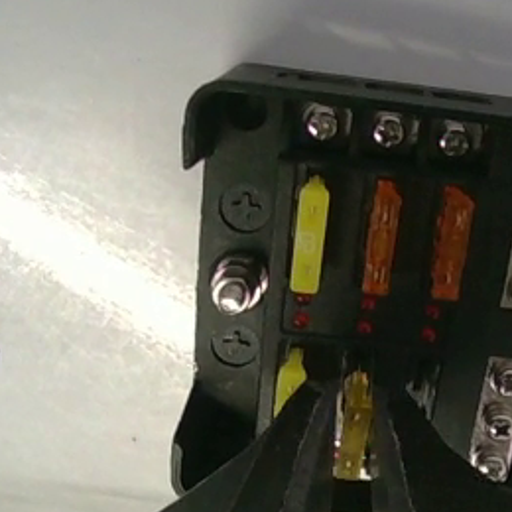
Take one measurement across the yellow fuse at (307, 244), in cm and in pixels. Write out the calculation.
Physical size: about 2.1 cm
Edge pixels: (302, 292), (316, 176)
Apparent size = sqrt((316 - 302)^2 + (292 - 176)^2) = 117 px
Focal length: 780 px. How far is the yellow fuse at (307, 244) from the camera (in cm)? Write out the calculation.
Distance = focal length * physical size / apparent size = 780 * 2.1 / 117 = 14.0 cm
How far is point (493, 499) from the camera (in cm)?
8.9
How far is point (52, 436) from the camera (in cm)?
19.1
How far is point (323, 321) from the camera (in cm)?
15.0
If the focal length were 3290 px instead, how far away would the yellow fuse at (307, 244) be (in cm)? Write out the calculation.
Distance = focal length * physical size / apparent size = 3290 * 2.1 / 117 = 59.1 cm
